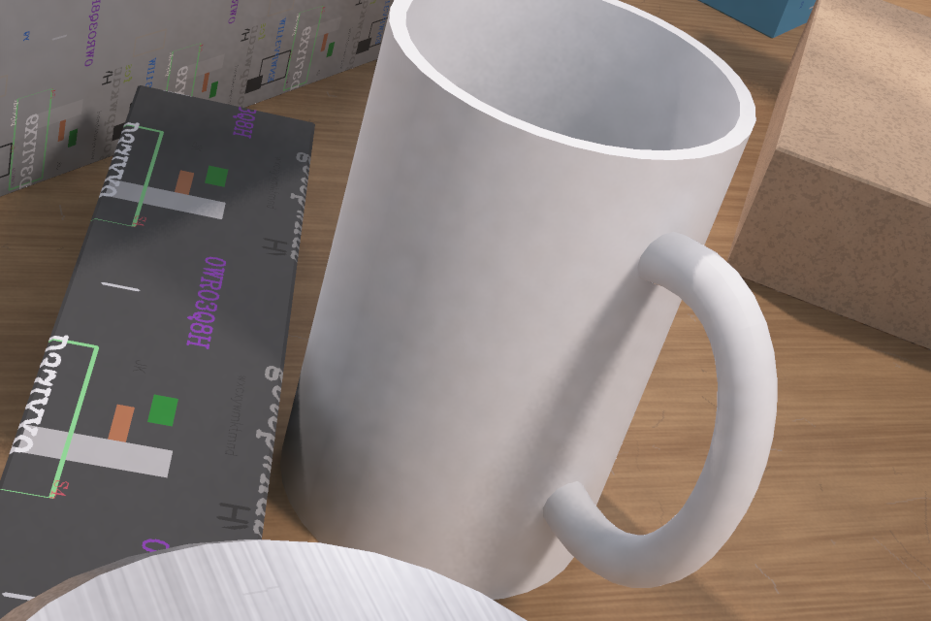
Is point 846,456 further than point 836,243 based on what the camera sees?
No

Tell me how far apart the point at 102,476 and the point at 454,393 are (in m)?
0.064

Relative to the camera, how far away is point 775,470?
368 mm

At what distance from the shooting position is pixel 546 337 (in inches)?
10.49

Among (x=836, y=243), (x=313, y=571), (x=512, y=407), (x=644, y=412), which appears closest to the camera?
(x=313, y=571)

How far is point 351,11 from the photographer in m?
0.467

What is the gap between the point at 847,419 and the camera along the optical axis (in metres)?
0.395

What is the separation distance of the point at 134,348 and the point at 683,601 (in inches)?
5.05

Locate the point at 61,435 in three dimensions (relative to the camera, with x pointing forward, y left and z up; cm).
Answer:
(26.4, 7.1, -2.2)

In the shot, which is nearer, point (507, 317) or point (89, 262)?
point (507, 317)

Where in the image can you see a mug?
(527, 296)

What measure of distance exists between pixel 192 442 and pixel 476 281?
0.060 meters

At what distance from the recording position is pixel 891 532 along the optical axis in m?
0.360

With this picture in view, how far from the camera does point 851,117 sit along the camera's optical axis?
17.62 inches

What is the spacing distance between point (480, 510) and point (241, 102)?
19.6cm

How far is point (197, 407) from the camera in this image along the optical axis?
0.279 meters

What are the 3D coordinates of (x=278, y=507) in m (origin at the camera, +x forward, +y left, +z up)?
(0.313, 0.039, -0.041)

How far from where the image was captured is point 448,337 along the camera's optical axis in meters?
0.269
